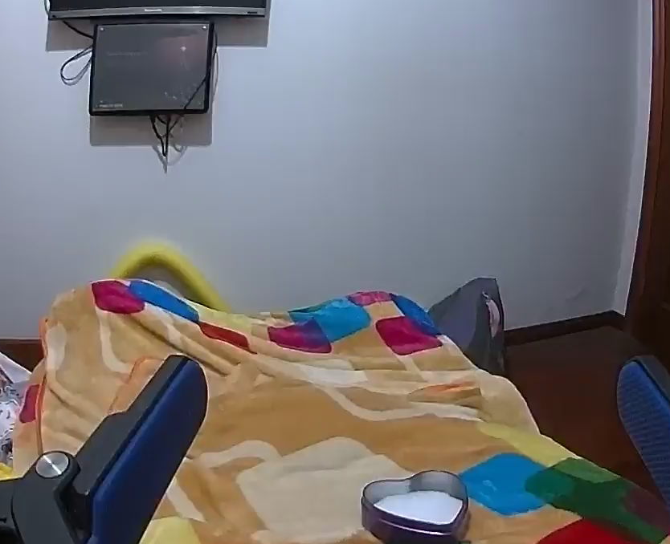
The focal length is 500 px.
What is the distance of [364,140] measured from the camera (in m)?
1.64

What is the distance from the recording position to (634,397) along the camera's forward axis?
95mm

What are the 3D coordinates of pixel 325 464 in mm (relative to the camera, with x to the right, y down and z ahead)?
(-16, 214, 522)

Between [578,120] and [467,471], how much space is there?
1.82 m

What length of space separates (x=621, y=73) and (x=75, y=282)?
2.38 meters

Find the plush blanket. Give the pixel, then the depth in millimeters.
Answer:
[292,426], 562 millimeters

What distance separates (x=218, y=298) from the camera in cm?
166.3

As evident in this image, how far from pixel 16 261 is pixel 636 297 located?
8.528 feet

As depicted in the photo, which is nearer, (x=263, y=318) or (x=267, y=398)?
(x=267, y=398)

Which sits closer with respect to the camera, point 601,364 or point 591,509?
point 591,509

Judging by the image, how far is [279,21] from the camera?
145.3 centimetres

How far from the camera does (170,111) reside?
1.41 meters

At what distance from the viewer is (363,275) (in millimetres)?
1786

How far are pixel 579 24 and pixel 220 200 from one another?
5.285ft

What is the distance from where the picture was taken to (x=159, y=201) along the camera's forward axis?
1535mm

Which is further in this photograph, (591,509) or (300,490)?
(300,490)

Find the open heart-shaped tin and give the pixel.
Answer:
[416, 510]

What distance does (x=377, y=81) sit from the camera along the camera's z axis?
5.219 ft

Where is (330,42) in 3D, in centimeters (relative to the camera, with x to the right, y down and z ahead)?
(-3.2, -75.1, 151.2)
